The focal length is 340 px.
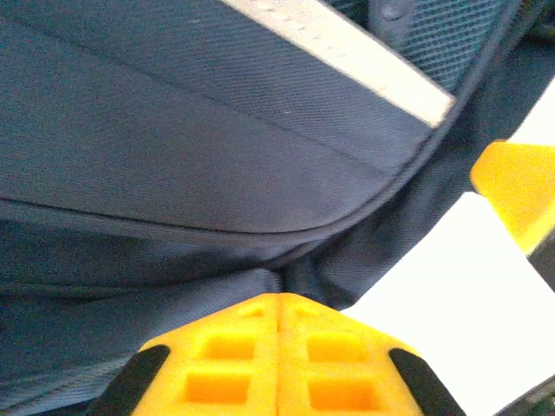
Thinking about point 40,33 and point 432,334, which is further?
point 432,334

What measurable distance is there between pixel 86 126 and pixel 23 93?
0.012 metres

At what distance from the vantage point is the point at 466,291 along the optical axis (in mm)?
229

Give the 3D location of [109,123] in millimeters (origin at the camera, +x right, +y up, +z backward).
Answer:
(-36, 18, -73)

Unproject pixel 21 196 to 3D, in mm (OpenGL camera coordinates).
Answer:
(-55, 3, -73)

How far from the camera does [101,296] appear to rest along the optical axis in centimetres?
10.4

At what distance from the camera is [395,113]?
9.3 centimetres

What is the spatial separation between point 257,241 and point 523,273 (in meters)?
0.239

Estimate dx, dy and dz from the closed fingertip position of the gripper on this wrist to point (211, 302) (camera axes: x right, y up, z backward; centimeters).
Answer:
(-2.3, 0.3, -2.0)

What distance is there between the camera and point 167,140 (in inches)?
3.14

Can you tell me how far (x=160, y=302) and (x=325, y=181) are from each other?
6.4 centimetres

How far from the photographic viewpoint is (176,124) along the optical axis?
7.9cm

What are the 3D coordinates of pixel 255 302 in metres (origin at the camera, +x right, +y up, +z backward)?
(-0.005, -0.023, -0.083)

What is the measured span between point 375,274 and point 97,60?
0.384 feet

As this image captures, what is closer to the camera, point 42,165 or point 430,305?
point 42,165

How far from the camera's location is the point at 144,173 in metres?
0.081

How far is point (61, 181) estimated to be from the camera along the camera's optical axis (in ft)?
0.245

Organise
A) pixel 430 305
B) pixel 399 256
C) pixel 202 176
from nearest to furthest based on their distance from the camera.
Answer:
pixel 202 176 < pixel 399 256 < pixel 430 305

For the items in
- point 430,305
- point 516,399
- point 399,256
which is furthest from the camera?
point 516,399

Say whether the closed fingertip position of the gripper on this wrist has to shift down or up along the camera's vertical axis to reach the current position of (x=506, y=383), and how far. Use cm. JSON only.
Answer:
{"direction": "down", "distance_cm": 12.7}

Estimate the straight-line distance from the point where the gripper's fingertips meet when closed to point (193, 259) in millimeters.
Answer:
38

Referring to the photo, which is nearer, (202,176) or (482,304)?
(202,176)

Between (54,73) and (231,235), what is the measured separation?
0.057 metres

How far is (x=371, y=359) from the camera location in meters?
0.060

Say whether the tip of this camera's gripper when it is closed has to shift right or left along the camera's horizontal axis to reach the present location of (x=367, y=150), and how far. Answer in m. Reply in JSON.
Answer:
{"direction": "right", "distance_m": 0.026}

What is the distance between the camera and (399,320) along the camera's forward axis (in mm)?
214
